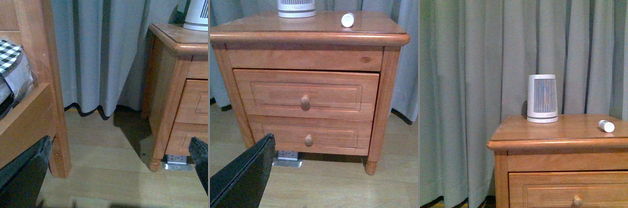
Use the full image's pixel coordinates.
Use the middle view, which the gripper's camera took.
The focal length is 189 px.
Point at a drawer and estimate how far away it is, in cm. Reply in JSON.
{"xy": [306, 96], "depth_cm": 51.7}
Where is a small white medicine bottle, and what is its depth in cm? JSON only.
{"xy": [348, 20], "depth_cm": 46.2}
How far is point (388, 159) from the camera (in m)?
0.76
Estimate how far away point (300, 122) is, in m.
0.57
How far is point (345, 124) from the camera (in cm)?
55.9
